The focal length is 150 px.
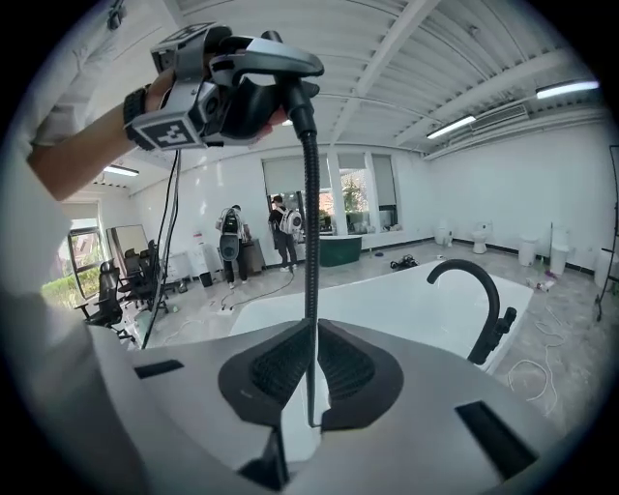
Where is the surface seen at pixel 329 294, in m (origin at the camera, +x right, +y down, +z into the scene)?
(0.092, 0.258, 0.832)

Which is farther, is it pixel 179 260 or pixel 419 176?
pixel 419 176

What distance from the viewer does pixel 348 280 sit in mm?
2230

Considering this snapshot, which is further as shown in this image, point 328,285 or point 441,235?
point 441,235

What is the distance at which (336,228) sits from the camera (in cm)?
356.2

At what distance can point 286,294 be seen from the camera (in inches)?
83.06

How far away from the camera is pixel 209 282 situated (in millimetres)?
2665

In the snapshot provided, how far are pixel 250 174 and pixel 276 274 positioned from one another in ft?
7.467

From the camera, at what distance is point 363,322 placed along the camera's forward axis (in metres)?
0.833

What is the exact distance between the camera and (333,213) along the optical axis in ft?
11.543

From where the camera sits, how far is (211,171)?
107.72 inches

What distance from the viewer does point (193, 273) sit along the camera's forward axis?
305.3 cm

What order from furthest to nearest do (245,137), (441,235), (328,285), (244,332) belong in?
(441,235) > (328,285) > (244,332) > (245,137)

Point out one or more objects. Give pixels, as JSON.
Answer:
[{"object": "hose", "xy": [310, 213]}]

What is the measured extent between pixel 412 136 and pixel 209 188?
477.9cm

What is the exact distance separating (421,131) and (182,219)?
580.4cm

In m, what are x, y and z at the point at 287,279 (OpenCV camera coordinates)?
(-0.474, 0.543, 2.629)

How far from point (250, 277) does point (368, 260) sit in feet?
8.204
